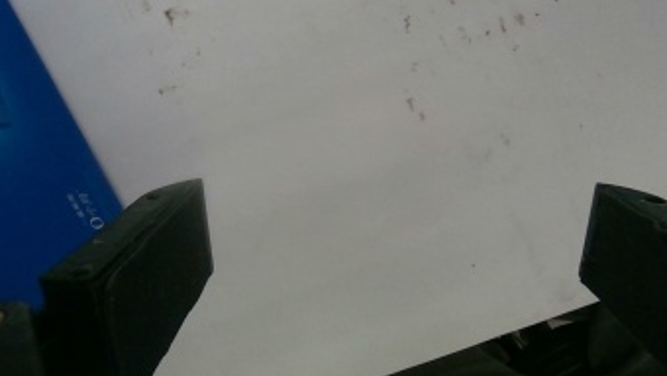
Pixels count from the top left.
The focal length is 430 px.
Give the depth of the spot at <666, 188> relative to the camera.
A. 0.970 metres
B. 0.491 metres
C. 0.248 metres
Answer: C
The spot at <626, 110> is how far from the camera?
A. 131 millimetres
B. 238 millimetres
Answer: B
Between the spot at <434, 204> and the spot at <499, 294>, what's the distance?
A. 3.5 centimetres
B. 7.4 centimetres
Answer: B
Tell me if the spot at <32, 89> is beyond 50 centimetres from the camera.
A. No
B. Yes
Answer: A
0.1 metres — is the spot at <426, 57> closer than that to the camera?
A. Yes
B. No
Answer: B
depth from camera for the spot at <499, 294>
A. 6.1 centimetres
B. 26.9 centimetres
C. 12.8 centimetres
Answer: B
